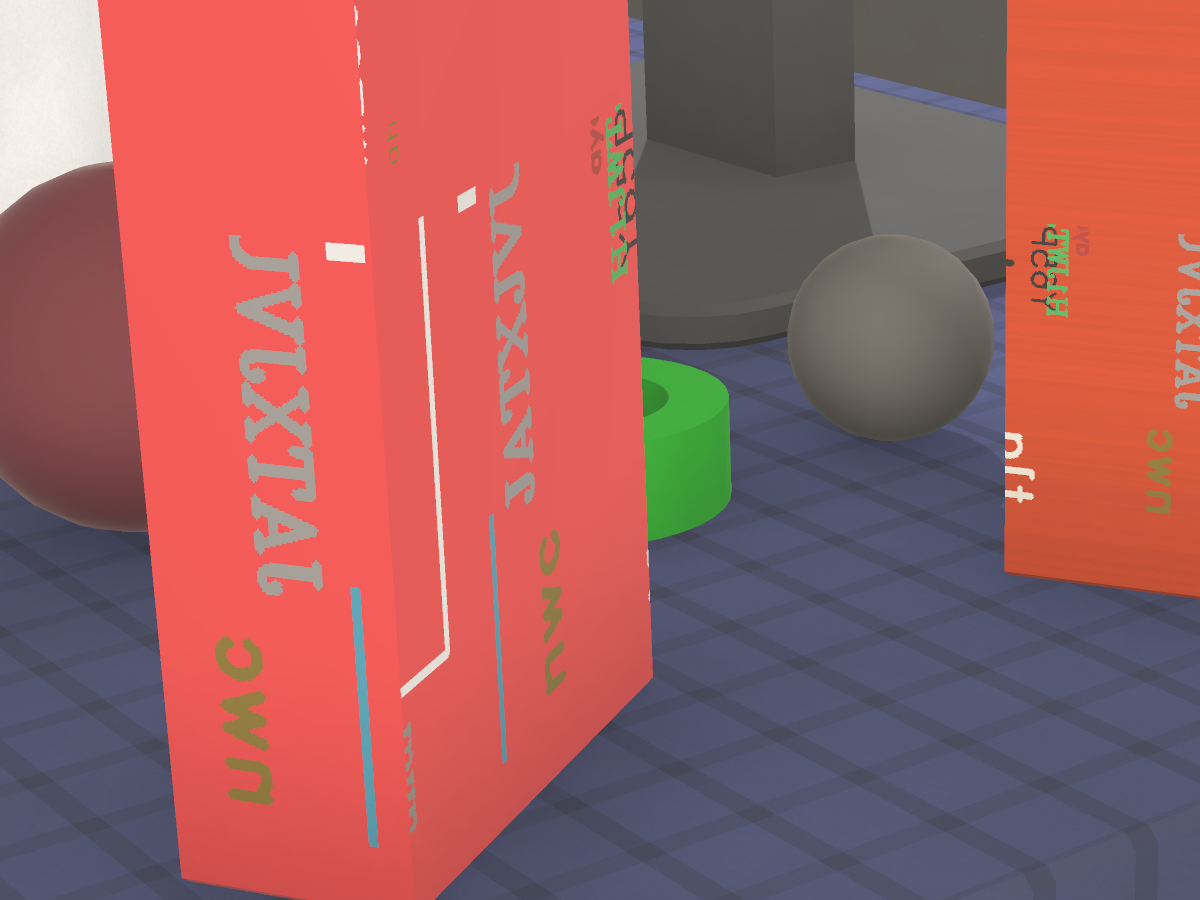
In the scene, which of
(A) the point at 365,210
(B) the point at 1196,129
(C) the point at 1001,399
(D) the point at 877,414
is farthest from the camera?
(C) the point at 1001,399

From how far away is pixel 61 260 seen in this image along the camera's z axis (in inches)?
20.63

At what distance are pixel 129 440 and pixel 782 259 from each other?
0.656 ft

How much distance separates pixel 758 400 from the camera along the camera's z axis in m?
0.617

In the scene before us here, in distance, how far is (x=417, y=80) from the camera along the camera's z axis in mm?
388

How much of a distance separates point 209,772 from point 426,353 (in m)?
0.068

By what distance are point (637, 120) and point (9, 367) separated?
0.316 metres

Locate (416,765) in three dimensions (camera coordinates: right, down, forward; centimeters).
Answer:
(-2.5, 4.2, 40.7)

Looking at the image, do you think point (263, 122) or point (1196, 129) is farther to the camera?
point (1196, 129)

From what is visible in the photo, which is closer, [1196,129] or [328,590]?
[328,590]

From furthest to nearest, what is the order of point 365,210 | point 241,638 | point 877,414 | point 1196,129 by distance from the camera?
point 877,414, point 1196,129, point 241,638, point 365,210

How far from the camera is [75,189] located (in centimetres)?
53.5

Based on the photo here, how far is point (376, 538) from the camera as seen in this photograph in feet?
1.293

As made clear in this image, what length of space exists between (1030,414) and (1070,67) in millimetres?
60

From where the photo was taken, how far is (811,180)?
29.28 inches

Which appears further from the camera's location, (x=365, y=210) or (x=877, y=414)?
(x=877, y=414)

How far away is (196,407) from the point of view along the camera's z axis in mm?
399

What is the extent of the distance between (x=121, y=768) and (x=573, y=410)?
9.0 cm

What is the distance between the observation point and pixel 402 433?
15.50 inches

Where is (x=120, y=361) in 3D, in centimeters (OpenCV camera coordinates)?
(-8.2, -1.5, 52.0)

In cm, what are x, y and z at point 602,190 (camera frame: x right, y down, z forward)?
(0.0, -3.8, 44.7)

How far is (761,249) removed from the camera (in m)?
0.687

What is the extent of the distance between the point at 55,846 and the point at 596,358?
0.348 ft
